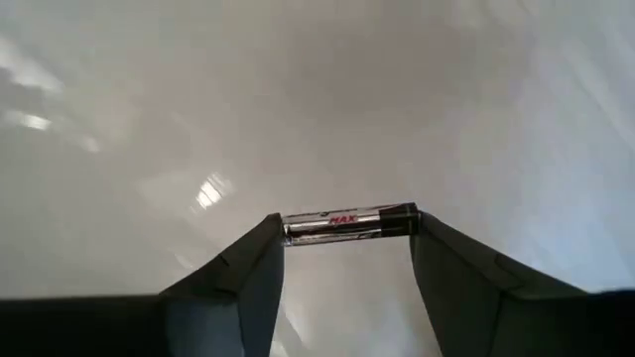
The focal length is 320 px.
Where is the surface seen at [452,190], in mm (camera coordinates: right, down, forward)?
(69, 6, 160)

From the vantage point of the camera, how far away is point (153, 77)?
166 mm

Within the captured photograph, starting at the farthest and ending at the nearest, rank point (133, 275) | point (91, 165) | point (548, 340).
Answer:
1. point (133, 275)
2. point (91, 165)
3. point (548, 340)

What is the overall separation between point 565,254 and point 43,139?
0.315 metres

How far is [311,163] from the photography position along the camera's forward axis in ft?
0.560

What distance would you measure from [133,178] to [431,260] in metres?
0.192

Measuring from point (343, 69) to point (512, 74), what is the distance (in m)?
0.069

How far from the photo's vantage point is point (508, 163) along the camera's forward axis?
14.7 cm

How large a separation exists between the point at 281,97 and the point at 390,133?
0.055 meters

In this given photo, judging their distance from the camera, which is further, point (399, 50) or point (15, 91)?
point (15, 91)

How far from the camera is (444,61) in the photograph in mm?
132

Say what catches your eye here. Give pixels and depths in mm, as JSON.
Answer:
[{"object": "battery", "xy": [349, 223], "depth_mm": 103}]

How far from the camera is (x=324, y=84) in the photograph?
148 mm

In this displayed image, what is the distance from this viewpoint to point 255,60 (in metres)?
0.149

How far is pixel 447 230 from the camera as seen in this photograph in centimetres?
9.1

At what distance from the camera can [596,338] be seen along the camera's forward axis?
1.66 inches

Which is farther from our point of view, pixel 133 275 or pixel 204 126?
pixel 133 275

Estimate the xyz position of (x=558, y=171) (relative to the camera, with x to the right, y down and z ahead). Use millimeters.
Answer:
(109, -3, 143)
